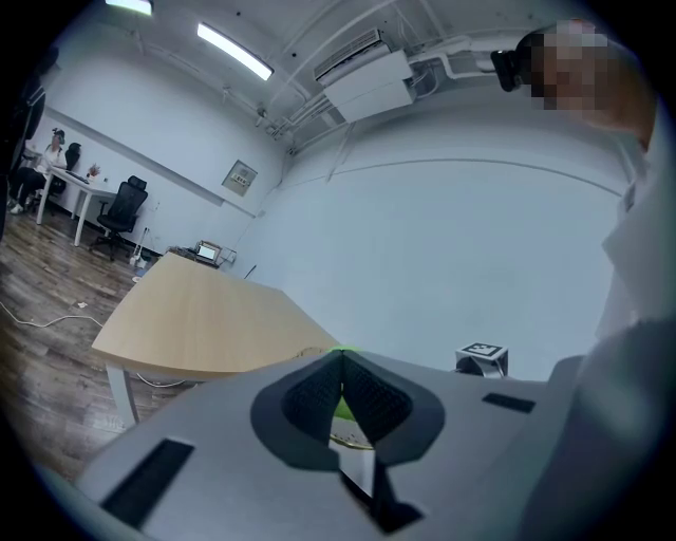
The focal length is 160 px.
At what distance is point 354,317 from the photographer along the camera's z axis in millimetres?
931

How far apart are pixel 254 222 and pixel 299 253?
6.494 ft

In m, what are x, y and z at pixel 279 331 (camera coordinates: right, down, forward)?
(-0.278, 0.283, 0.706)

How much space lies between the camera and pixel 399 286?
0.826m

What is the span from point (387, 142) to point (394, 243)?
49.41 inches

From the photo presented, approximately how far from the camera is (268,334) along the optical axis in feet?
2.077

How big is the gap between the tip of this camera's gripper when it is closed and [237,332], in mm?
596

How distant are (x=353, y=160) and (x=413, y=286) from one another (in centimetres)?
159.6

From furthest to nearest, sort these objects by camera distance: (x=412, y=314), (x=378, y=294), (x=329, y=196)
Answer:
(x=329, y=196)
(x=378, y=294)
(x=412, y=314)

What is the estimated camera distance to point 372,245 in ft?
3.371

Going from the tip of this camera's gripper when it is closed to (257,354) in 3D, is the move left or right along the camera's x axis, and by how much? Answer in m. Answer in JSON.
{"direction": "left", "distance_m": 0.281}

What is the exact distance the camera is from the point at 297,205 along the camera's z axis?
193.6 centimetres

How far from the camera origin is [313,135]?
2308mm

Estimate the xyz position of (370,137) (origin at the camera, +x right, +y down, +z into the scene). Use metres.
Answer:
(0.385, -1.615, 1.575)

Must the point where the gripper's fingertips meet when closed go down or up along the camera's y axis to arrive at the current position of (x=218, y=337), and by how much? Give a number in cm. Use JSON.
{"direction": "down", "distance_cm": 16.5}

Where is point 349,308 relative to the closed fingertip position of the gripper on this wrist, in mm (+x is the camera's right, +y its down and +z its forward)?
(60, 173, 866)

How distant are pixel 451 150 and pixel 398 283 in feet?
3.516

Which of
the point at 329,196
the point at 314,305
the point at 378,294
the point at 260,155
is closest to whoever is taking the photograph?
the point at 378,294

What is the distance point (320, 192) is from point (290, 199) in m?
0.698

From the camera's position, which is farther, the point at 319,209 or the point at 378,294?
the point at 319,209

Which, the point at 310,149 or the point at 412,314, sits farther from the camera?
the point at 310,149

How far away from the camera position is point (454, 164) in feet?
2.668

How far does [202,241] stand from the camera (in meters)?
2.136

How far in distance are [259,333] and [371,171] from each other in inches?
58.54

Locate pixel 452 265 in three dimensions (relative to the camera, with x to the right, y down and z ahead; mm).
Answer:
(561, -29, 687)

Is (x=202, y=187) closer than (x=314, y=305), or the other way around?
(x=314, y=305)

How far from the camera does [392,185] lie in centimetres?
108.9
